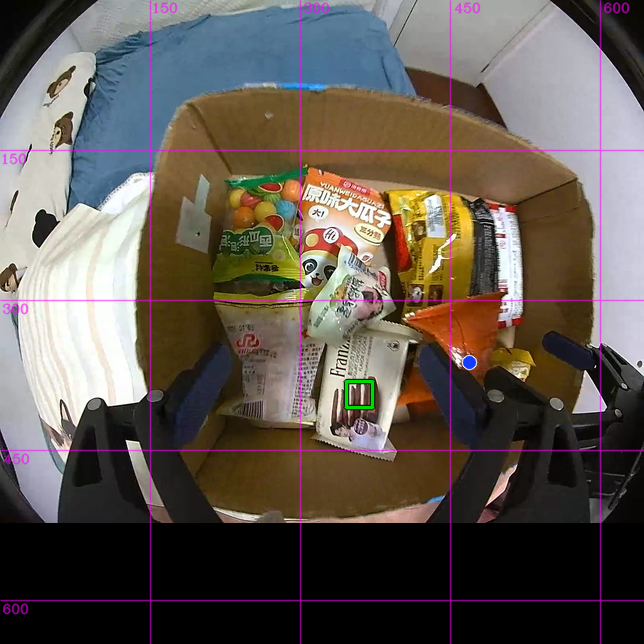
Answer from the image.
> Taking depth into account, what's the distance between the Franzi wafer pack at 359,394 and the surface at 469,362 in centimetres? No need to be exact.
8cm
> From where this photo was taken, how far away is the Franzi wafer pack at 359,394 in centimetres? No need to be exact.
16cm
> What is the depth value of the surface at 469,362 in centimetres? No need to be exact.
14cm
